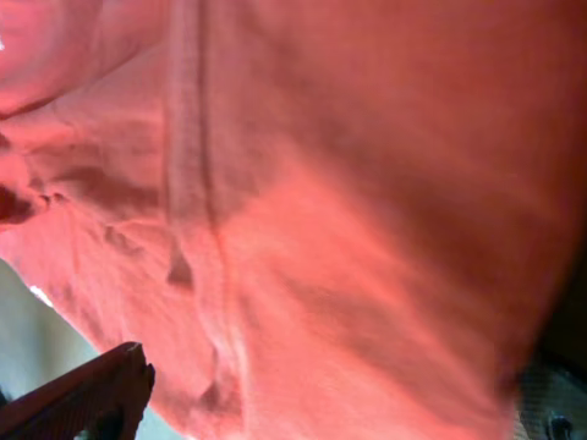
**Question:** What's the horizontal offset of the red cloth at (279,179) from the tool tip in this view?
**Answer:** Left 0.7 inches

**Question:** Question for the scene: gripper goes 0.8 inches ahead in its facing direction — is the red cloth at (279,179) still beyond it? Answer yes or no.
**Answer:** Yes

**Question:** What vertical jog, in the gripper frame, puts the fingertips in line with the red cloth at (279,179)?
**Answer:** Up 1.2 inches

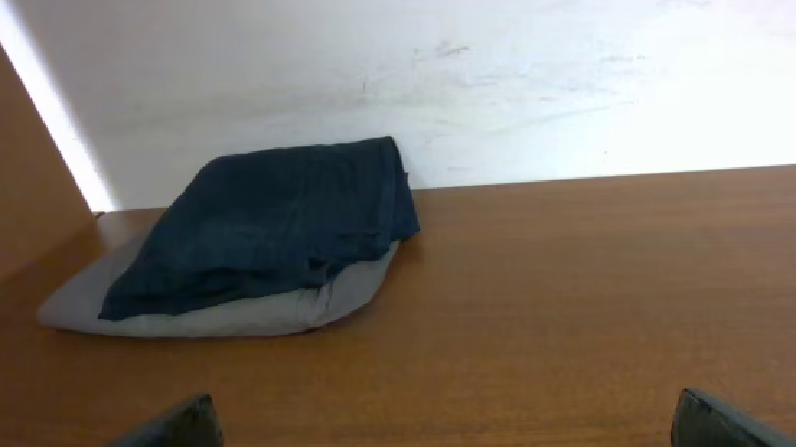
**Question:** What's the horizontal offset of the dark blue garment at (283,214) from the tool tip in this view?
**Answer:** Left 6.6 inches

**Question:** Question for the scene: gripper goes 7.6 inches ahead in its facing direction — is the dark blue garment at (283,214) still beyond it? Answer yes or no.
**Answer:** Yes

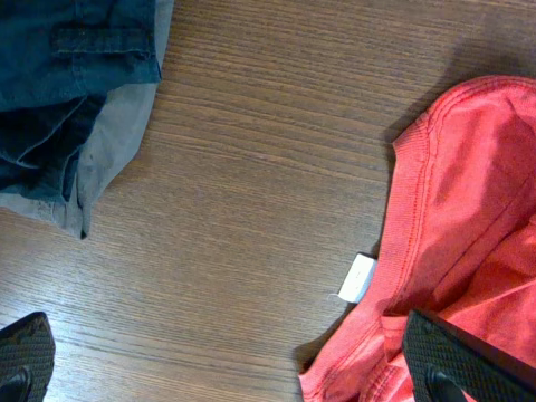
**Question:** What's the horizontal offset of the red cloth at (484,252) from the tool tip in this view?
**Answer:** Right 6.1 inches

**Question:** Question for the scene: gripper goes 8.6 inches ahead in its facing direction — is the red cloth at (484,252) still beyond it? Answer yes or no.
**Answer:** No

